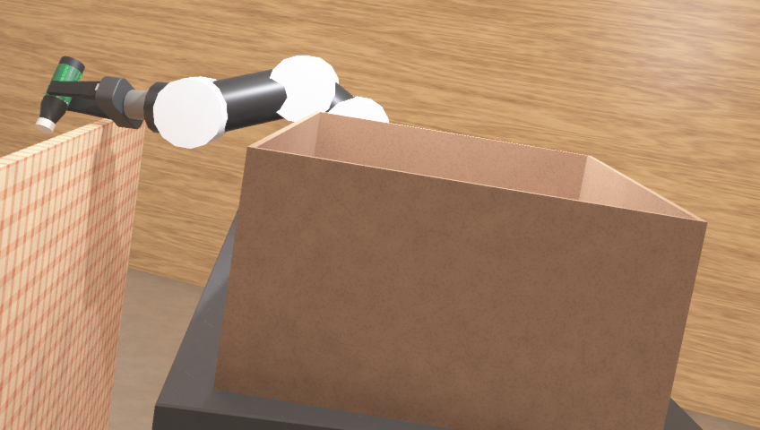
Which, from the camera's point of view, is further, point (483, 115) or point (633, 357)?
point (483, 115)

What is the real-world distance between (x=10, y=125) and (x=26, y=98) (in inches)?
6.30

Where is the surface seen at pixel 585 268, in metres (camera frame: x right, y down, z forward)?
(0.178, 0.046, 0.886)

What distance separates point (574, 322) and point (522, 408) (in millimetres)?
90

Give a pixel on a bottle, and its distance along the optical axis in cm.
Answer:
[58,103], 169.5 cm

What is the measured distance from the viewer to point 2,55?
4736 mm

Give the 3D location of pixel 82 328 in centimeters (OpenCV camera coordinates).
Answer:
(-51.1, 19.5, 176.0)

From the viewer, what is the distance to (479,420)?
2.986ft

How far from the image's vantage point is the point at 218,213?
444.0cm

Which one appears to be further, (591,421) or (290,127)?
(290,127)

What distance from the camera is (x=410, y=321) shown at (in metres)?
0.899

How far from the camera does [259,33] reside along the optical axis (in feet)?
14.087

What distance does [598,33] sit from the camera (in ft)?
12.575

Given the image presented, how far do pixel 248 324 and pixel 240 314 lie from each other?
1.1cm

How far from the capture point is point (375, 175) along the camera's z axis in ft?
2.888

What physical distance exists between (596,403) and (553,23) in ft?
10.323

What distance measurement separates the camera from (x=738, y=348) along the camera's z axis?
3773mm

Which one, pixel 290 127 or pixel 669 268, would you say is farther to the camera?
pixel 290 127
